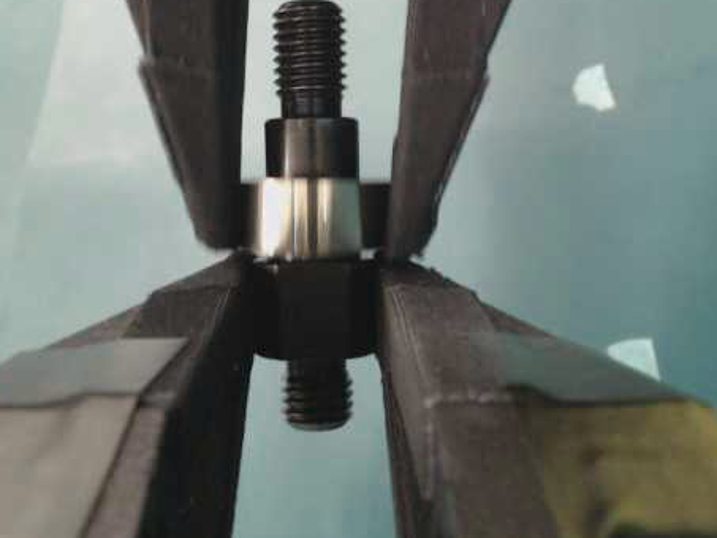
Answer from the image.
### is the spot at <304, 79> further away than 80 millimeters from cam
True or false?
true

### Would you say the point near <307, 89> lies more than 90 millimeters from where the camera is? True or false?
true

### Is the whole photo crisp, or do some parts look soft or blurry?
Some parts look soft, especially the gripper fingers near the bottom corners.

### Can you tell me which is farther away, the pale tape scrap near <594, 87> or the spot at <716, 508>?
the pale tape scrap near <594, 87>

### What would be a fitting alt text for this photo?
Gripper fingers surround a threaded metal part above a plain surface.

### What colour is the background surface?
It is a pale blue-green.

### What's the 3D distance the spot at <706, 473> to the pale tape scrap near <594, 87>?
244 millimeters

